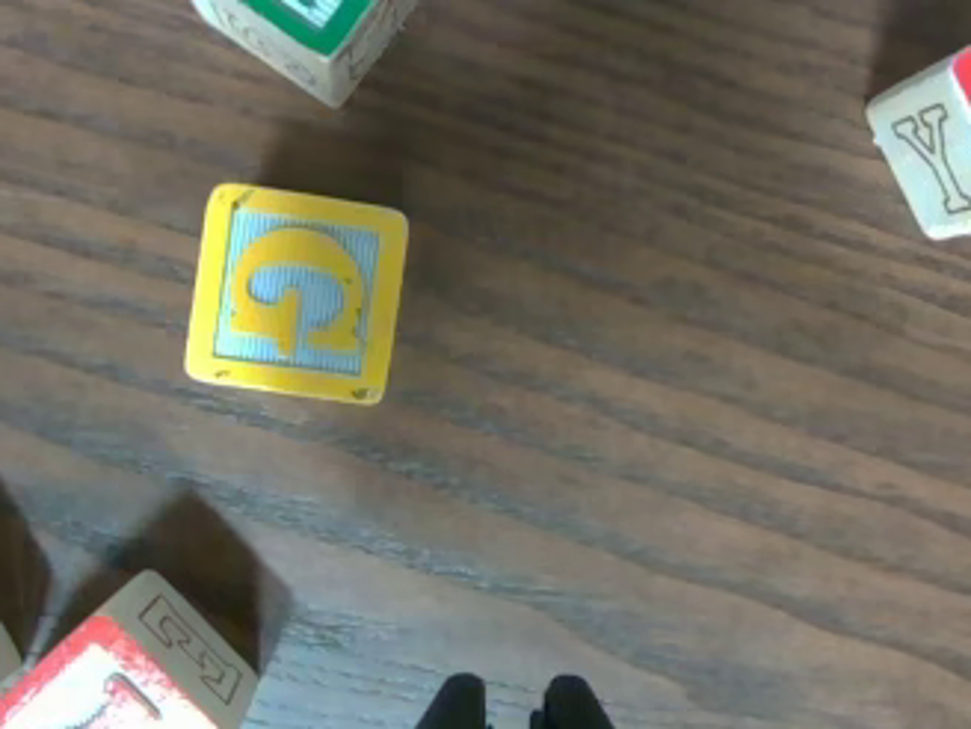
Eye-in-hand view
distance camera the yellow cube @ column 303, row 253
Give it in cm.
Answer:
14.4 cm
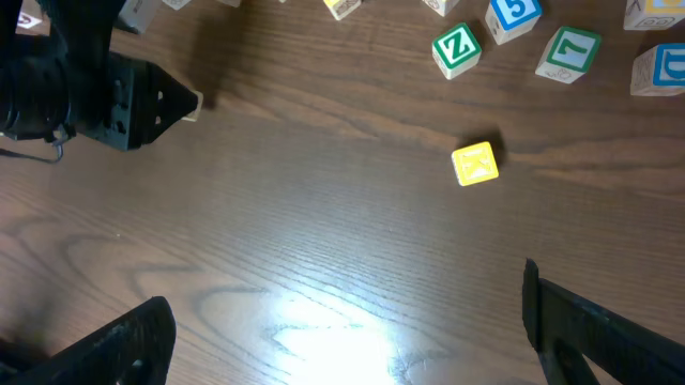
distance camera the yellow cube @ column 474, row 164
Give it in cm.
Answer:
28.5 cm
